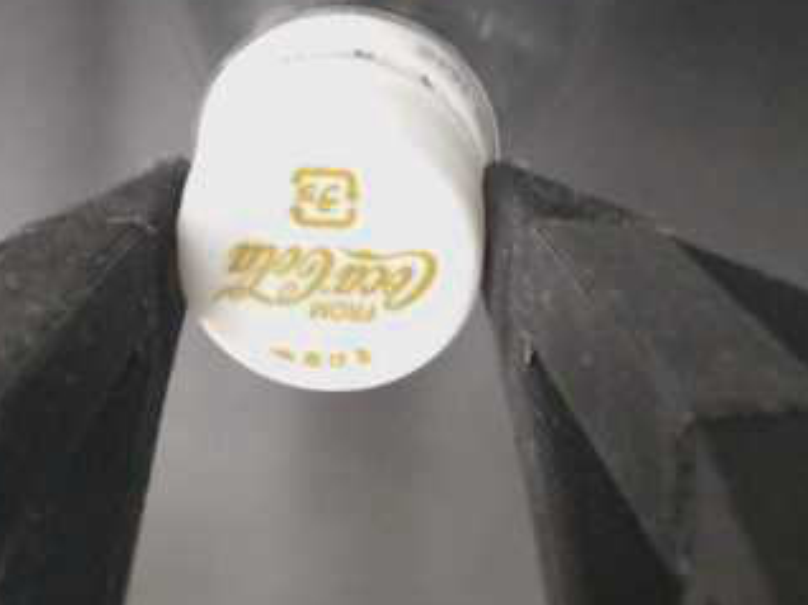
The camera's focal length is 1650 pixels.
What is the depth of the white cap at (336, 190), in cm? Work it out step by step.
Real span ≈ 4.0 cm
Edge pixels: (310, 388), (361, 10)
Span in pixels = √((361 − 310)² + (388 − 10)²) = 381 px
Depth = focal length × real span ÷ span in pixels = 1650 × 4.0 ÷ 381 = 17.3 cm
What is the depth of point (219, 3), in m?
0.221
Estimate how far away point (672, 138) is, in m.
0.366
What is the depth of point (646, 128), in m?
0.365
